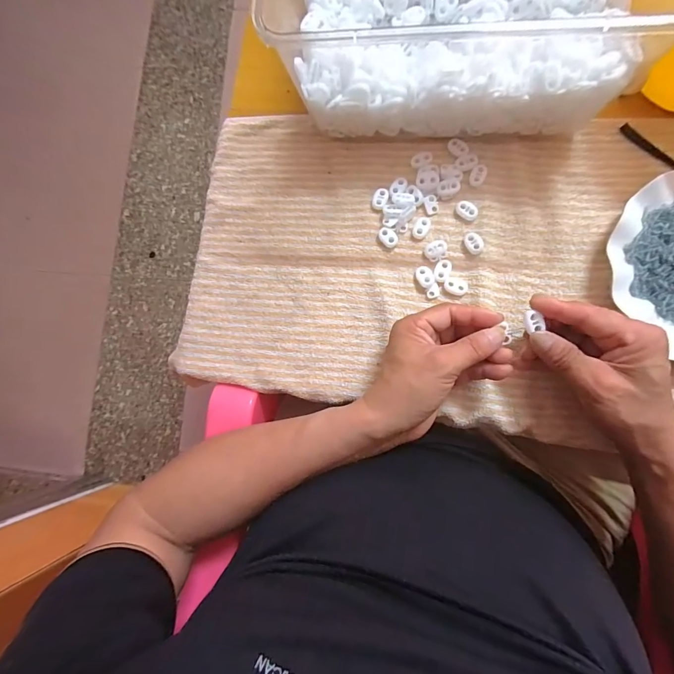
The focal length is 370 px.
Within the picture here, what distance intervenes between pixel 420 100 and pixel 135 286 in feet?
2.880

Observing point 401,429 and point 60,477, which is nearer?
point 401,429

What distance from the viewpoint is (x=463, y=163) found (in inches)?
14.46

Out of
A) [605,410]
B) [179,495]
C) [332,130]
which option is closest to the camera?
[605,410]

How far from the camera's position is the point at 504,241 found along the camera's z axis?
0.357 meters

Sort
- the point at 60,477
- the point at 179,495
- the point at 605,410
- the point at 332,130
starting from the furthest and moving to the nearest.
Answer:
the point at 60,477 → the point at 332,130 → the point at 179,495 → the point at 605,410

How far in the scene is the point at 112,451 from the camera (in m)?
0.897

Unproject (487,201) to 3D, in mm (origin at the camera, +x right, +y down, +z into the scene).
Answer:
(149, -134, 362)

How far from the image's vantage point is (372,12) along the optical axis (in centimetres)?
34.2

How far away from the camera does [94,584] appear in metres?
0.257

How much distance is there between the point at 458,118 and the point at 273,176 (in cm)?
19.2

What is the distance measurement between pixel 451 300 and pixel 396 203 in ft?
0.362

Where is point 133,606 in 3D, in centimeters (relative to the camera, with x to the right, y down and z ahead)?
(-14.1, 18.7, 25.3)

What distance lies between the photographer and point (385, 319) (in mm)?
359

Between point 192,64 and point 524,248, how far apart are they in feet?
3.707

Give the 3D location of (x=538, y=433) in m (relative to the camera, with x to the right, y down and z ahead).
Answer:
(0.184, 0.088, 0.334)

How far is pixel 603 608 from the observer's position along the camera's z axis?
254mm

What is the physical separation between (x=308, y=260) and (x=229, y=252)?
0.086 m

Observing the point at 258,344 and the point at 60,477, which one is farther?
the point at 60,477

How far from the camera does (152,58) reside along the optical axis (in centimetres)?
104.4

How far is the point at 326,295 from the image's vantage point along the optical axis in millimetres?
373

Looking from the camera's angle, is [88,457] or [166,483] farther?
[88,457]

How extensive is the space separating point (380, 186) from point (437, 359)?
0.653ft
